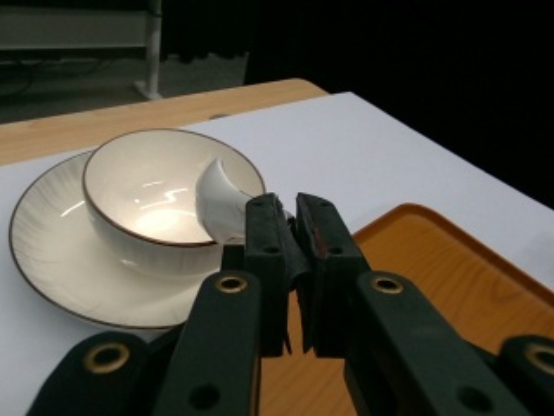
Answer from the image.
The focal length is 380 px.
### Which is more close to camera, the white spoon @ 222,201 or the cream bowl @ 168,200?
the white spoon

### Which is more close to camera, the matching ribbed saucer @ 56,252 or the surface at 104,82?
the matching ribbed saucer @ 56,252

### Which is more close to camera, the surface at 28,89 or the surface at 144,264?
the surface at 144,264

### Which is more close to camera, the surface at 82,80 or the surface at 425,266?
the surface at 425,266

